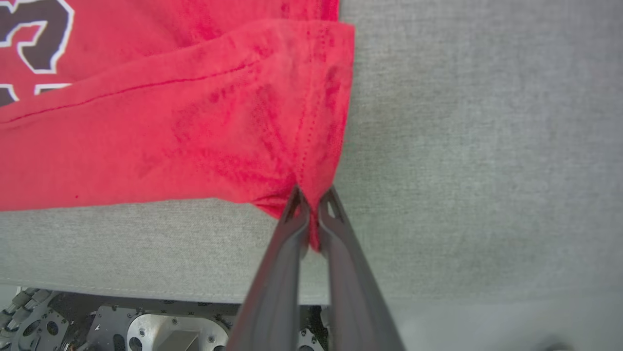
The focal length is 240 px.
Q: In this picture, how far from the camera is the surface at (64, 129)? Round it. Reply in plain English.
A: The surface at (64, 129) lies at roughly 12 cm from the camera.
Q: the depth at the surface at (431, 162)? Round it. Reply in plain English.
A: The range from the camera to the surface at (431, 162) is 11 cm.
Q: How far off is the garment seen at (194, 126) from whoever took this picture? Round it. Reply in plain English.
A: In camera coordinates, the garment seen at (194, 126) has a depth of 11 cm.
